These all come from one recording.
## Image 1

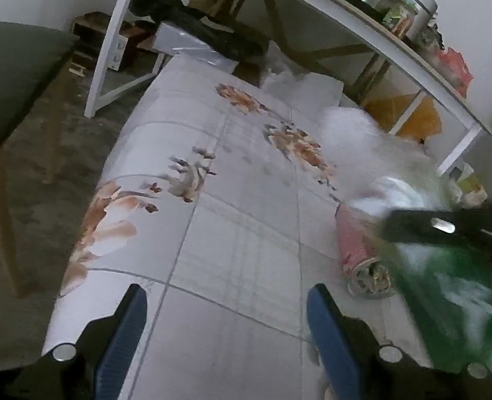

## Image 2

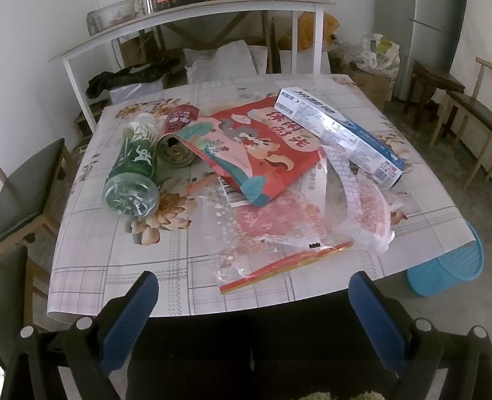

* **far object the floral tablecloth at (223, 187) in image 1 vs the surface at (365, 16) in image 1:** The surface at (365, 16) in image 1.
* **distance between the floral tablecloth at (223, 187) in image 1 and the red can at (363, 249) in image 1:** 5.4 inches.
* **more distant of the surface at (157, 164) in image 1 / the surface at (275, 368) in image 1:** The surface at (157, 164) in image 1.
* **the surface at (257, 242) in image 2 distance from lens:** 7.8 inches.
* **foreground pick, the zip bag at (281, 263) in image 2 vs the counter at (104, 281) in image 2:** The zip bag.
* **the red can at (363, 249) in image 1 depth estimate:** 10.4 inches.
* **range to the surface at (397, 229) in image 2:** 9.4 inches.
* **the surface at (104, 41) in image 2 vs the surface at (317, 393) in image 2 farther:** The surface at (104, 41) in image 2.
